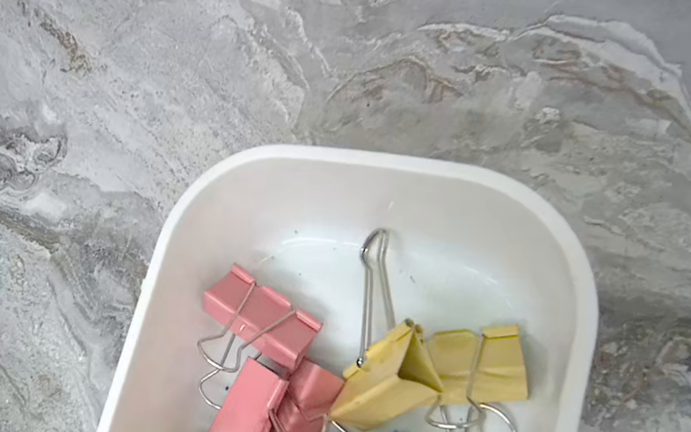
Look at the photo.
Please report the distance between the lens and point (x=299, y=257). That's 29.5 centimetres.
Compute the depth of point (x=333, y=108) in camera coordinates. Roughly 32.4 centimetres.
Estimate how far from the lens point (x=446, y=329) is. It's roughly 26.8 centimetres from the lens.
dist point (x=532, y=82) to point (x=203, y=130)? 16.9 centimetres
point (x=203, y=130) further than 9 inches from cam yep
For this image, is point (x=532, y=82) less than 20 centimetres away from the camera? nope
